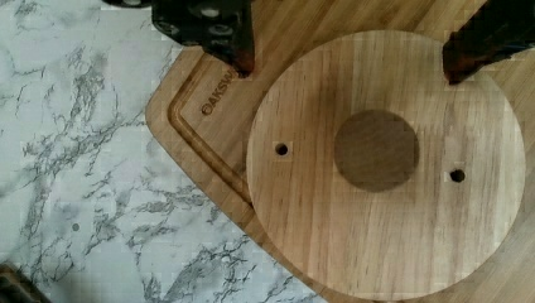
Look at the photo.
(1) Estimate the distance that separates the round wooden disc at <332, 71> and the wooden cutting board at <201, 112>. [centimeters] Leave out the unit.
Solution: 9.4
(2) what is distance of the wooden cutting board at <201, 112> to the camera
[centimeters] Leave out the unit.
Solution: 25.8
